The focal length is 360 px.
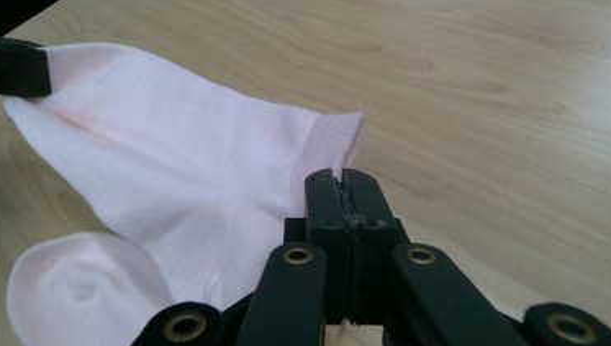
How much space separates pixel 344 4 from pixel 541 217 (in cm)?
22.9

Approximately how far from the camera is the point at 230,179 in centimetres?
16.7

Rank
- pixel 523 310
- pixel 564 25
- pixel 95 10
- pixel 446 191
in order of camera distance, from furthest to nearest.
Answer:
pixel 95 10
pixel 564 25
pixel 446 191
pixel 523 310

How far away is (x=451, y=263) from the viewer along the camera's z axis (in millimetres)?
70

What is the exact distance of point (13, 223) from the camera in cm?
23.8

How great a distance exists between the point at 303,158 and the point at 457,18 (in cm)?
19.3

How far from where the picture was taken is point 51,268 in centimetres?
20.1

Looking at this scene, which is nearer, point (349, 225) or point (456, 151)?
point (349, 225)

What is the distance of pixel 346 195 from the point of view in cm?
9.6

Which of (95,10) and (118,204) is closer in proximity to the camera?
(118,204)

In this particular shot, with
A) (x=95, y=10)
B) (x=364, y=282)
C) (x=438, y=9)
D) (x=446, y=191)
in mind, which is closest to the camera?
(x=364, y=282)

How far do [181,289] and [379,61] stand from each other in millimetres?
199

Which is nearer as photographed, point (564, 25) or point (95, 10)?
point (564, 25)

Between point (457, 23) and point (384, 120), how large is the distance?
0.11m

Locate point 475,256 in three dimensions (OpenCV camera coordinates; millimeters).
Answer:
(83, 41, 170)

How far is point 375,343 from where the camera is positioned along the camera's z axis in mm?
158

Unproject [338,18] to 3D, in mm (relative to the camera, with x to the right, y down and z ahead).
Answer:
(27, -127, 297)

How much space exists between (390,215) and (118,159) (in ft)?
0.44

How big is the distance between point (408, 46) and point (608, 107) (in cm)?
12.8

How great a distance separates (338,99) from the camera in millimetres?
245

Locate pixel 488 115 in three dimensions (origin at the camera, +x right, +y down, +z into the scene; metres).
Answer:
(0.111, -0.035, 0.214)

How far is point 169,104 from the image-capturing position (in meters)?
0.18

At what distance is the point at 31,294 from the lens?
194 millimetres
